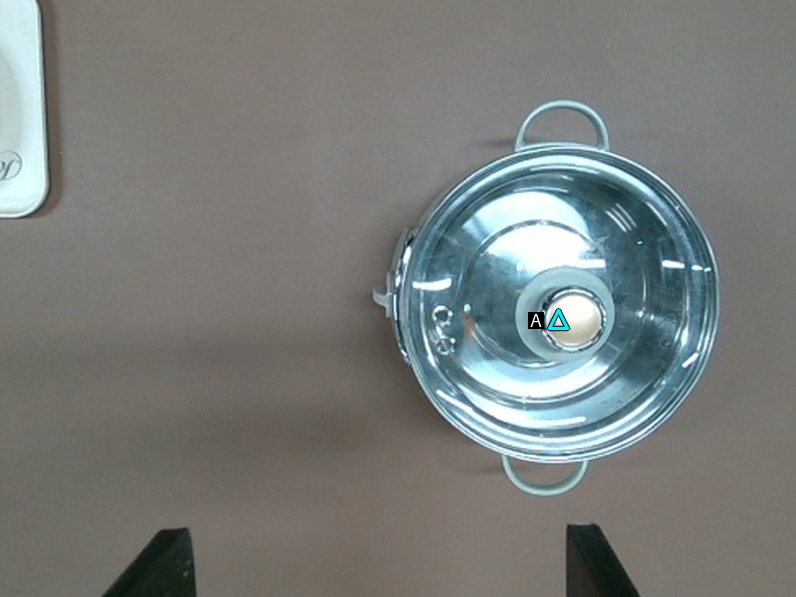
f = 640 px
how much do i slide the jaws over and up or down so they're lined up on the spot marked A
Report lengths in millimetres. 104 mm to the right; 21 mm up
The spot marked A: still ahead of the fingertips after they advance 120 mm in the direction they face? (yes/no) yes
